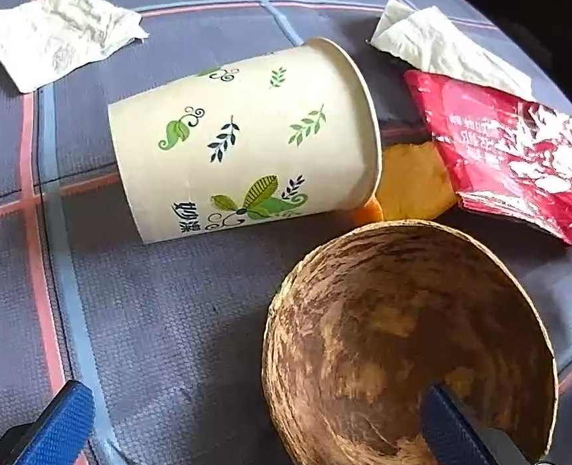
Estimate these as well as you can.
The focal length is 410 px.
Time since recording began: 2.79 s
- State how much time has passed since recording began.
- 2.79 s have passed since recording began.
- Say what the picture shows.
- A patterned paper cup lies on its side near a brown bowl, a red wrapper, crumpled white tissues and an orange-yellow scrap on a dark blue striped cloth.
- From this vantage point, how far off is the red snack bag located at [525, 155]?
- 19.1 centimeters.
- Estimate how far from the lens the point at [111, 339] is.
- 12.7 centimeters.
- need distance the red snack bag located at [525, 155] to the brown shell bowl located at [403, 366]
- 13.7 centimeters.
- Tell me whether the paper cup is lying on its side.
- Yes, the paper cup is lying on its side.
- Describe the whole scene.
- A dark blue cloth with red and light blue stripes is covered with several loose items. A cream paper cup with green leaf designs lies on its side above a round brown bowl, with a shiny red wrapper and an orange-yellow piece to the right of the cup. Crumpled white tissues sit near the top, and two blue gripper tips show at the bottom.
